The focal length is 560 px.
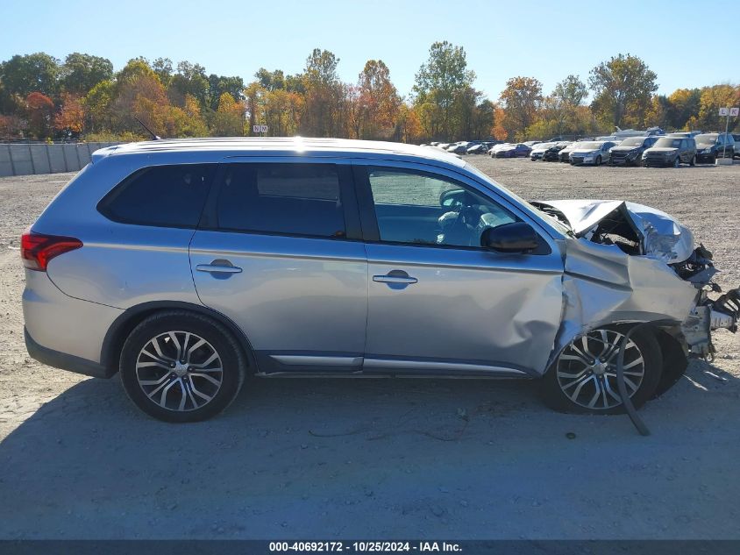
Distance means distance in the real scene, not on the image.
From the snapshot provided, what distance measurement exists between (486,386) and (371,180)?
1881 millimetres

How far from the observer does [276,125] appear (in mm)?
70615

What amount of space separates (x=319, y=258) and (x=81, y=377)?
8.03 ft

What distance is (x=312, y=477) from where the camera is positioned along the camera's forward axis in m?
3.26

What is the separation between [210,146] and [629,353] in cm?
325

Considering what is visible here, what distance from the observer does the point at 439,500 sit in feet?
10.0

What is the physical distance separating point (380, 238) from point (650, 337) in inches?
77.4

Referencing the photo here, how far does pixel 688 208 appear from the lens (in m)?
14.1

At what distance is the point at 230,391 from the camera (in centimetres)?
379

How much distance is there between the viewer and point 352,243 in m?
3.62

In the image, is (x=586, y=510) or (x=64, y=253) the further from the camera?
(x=64, y=253)

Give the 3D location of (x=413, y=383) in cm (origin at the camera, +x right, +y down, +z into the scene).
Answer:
(35, 85, 450)

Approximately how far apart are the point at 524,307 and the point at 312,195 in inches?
62.2

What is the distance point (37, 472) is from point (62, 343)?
0.83m

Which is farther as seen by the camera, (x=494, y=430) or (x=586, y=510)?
(x=494, y=430)

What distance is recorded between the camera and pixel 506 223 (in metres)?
3.83

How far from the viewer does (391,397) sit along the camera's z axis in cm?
423

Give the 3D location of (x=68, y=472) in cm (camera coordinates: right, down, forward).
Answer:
(-176, 114, 330)

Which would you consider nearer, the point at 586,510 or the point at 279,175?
the point at 586,510

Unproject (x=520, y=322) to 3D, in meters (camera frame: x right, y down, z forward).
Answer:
(0.98, 0.29, 3.68)

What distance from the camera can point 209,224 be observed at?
3683 millimetres
